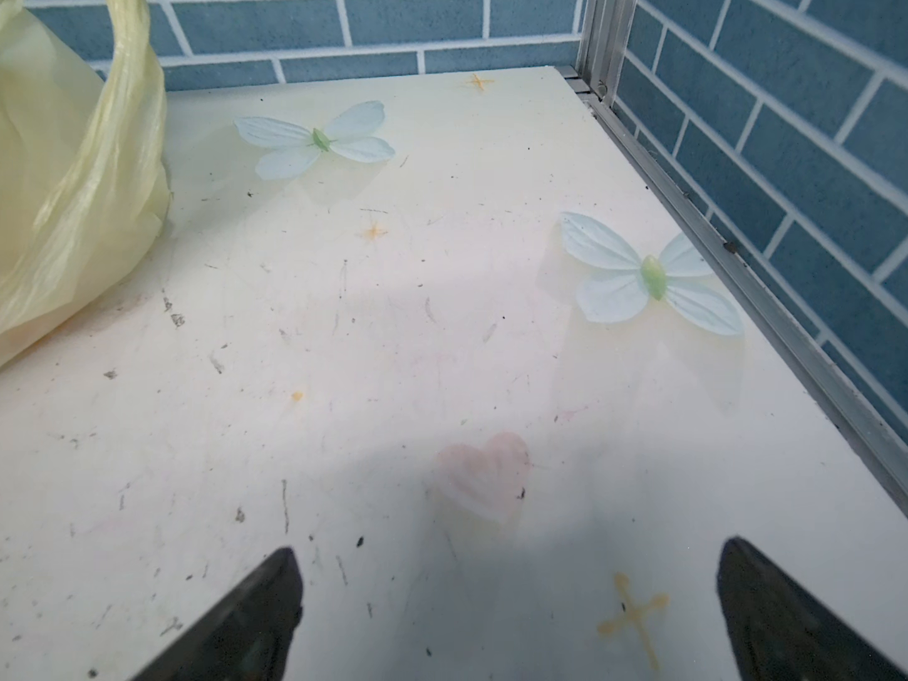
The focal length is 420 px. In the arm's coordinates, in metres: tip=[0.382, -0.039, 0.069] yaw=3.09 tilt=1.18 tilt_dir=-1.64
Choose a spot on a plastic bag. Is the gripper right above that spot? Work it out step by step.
Plastic bag: pixel (10, 190)
Where the gripper would land: (492, 611)
Offset right in the image ~ -0.185 m
Offset up in the image ~ 0.119 m
Image right, in the arm's axes = (cos(yaw), sin(yaw)) = (cos(3.09), sin(3.09)) = (-0.999, 0.052)
Image up, in the arm's axes = (-sin(yaw), cos(yaw)) = (-0.052, -0.999)
Move = offset right * image right + offset up * image up = -0.185 * (-0.999, 0.052) + 0.119 * (-0.052, -0.999) = (0.179, -0.129) m
New position = tip + move = (0.382, -0.039) + (0.179, -0.129) = (0.561, -0.168) m
Length of the move = sqrt(0.179**2 + (-0.129)**2) = 0.221 m
Lined up (within 0.02 m)? 0.221 >= 0.02, so no
